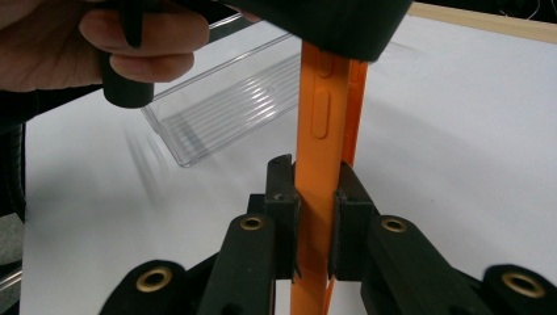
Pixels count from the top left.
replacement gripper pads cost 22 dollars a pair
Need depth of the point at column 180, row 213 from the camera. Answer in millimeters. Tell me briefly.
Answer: 225 mm from the camera.
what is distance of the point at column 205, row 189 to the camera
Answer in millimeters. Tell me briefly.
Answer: Maybe 237 mm.
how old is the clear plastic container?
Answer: can't tell from the photo
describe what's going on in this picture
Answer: a black gripper is holding a flat orange object upright between its two jaws over a white table. a clear plastic container with ridges sits on the table behind it. a person's hand is holding a black handle at the upper left.
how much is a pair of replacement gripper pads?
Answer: a pair costs 22 dollars.
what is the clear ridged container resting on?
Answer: it's resting on the white tabletop.
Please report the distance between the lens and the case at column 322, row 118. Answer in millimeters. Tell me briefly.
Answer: Around 72 mm.
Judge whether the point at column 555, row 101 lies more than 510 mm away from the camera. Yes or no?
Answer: No.
